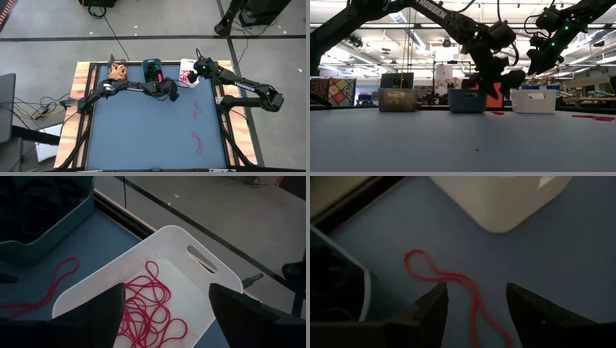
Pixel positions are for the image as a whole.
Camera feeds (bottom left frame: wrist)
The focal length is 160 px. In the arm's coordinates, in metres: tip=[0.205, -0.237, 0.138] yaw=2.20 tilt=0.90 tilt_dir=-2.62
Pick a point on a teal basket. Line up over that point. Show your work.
Teal basket: at (39, 219)
Going straight down, the gripper lands at: (148, 323)
Error right in the image ≈ -0.173 m
Error up in the image ≈ 0.132 m
Image right, in the arm's axes = (cos(yaw), sin(yaw)) = (cos(2.20), sin(2.20)) = (-0.589, 0.808)
Image up, in the arm's axes = (-sin(yaw), cos(yaw)) = (-0.808, -0.589)
Move = error right × image right + error up × image up = -0.173 × (-0.589, 0.808) + 0.132 × (-0.808, -0.589) = (-0.005, -0.218) m
New position = tip + move = (0.205, -0.237) + (-0.005, -0.218) = (0.200, -0.455) m
Distance to move = √((-0.005)² + (-0.218)²) = 0.218 m
Lined up before moving (within 0.02 m)? 0.218 ≥ 0.02, so no
